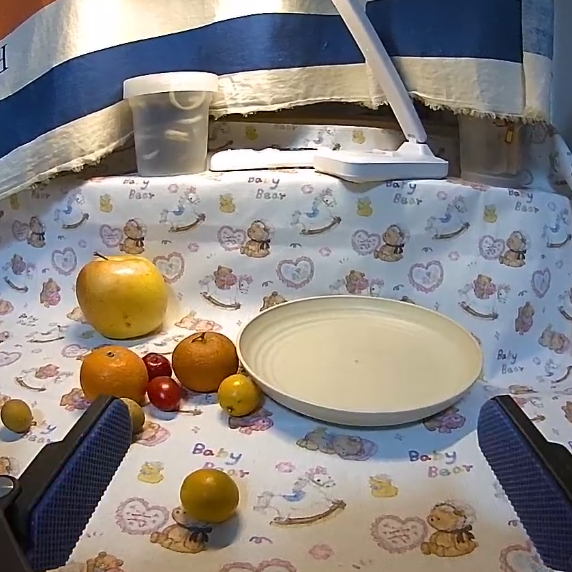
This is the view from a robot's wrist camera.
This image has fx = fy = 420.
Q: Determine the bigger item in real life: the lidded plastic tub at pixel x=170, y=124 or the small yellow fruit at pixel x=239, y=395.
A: the lidded plastic tub
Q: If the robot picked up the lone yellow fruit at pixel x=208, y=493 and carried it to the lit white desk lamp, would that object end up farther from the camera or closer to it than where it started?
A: farther
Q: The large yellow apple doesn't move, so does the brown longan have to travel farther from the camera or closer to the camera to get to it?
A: farther
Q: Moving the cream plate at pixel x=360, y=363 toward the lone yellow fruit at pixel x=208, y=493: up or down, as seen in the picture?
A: down
